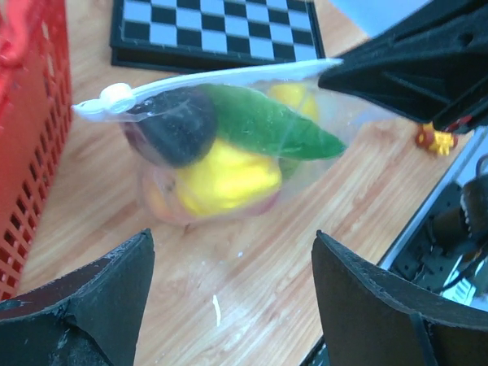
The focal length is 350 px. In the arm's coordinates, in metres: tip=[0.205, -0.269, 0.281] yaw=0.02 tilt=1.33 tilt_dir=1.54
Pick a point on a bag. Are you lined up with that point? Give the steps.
Bag: pixel (238, 133)
Going straight down, the gripper lands at: (179, 314)
Gap right in the image: about 0.019 m
Gap up in the image: about 0.105 m
Image right, in the arm's axes = (cos(yaw), sin(yaw)) = (cos(0.02), sin(0.02)) = (1.000, 0.020)
Image up, in the arm's axes = (-sin(yaw), cos(yaw)) = (-0.020, 1.000)
Move = gap right * image right + gap up * image up = 0.019 * (1.000, 0.020) + 0.105 * (-0.020, 1.000) = (0.017, 0.105) m
Target = tip + move = (0.205, -0.269) + (0.017, 0.105) = (0.222, -0.164) m
Distance to move = sqrt(0.017^2 + 0.105^2) = 0.106 m
Lined up (within 0.02 m)? 0.106 >= 0.02, so no
